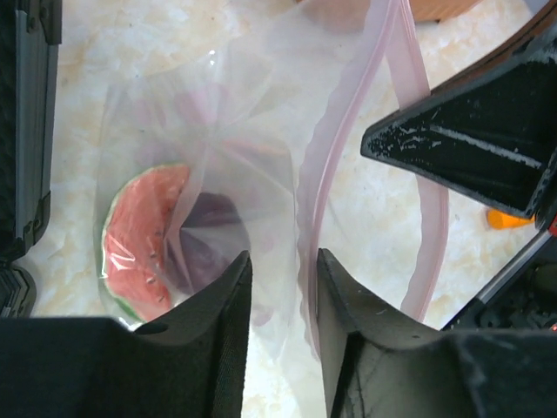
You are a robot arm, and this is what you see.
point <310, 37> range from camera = 42.6 cm
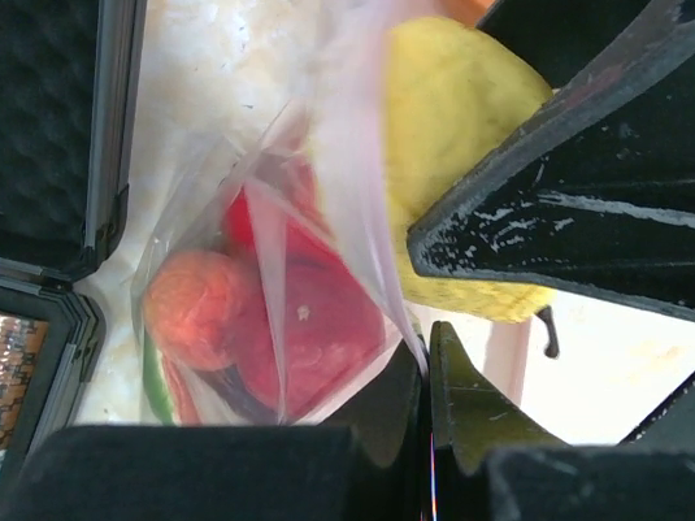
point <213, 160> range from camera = 39.7 cm
